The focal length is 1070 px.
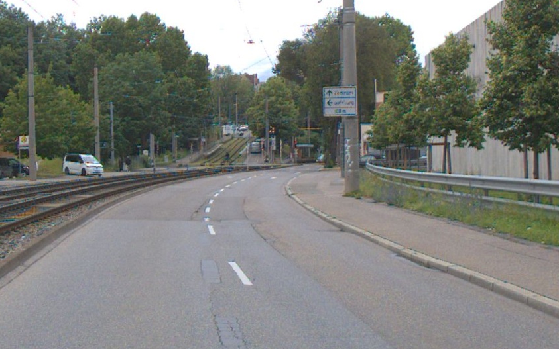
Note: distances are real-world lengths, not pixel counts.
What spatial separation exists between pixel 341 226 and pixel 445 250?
25.9 ft

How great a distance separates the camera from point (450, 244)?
1890 cm

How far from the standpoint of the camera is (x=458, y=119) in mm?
36914

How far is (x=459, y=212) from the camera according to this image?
2440cm

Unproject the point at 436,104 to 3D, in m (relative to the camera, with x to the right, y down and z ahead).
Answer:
(5.33, -2.27, 37.40)

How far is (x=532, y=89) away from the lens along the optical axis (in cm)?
2575

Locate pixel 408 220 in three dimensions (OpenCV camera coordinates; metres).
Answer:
(3.05, 1.03, 26.15)

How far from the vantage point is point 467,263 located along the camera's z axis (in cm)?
1584

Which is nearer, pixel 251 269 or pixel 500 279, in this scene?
pixel 500 279

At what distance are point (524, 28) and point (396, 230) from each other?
22.4 ft

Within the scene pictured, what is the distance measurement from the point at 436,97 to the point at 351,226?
44.1 feet

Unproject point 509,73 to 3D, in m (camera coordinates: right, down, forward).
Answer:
(5.37, -2.26, 25.87)

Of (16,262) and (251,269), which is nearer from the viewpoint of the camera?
(16,262)

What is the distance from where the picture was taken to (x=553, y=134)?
87.7ft

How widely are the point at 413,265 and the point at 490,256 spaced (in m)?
1.16

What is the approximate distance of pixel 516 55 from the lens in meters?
26.0

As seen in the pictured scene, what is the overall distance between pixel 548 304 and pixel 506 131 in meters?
16.3

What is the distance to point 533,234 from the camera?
19.1 m

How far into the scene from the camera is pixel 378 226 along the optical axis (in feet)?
79.5

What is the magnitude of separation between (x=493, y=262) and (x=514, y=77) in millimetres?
11855
